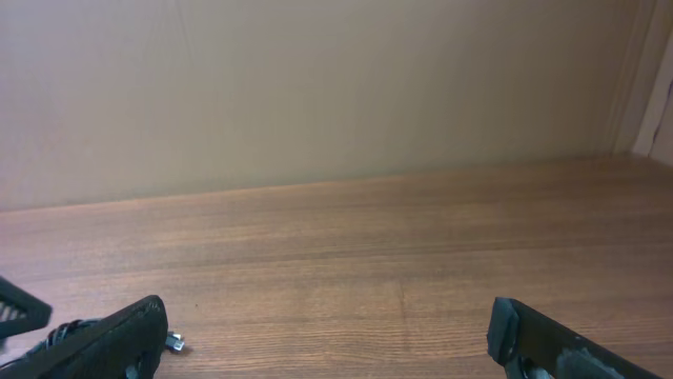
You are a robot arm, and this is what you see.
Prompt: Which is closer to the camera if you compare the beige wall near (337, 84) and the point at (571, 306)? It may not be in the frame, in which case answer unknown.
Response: the point at (571, 306)

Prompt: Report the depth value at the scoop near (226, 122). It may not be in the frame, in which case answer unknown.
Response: unknown

